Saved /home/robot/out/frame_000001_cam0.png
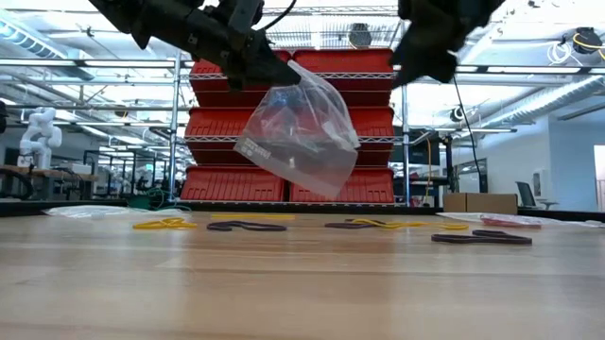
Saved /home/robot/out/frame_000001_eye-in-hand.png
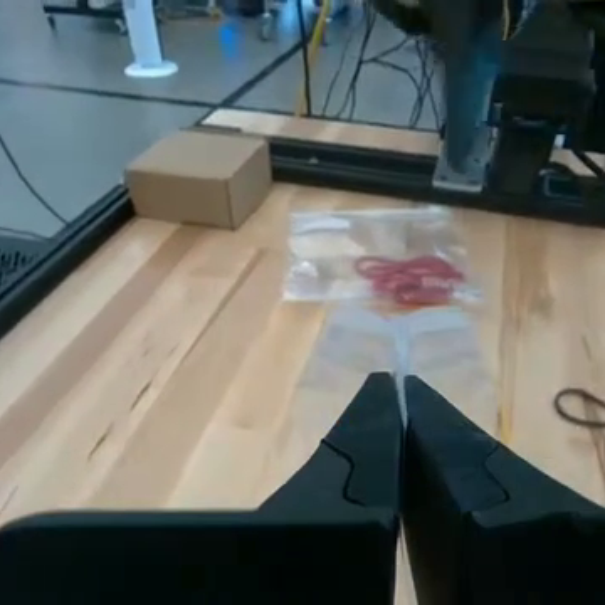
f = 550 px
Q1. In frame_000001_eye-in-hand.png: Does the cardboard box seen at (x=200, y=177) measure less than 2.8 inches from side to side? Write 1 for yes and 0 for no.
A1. 0

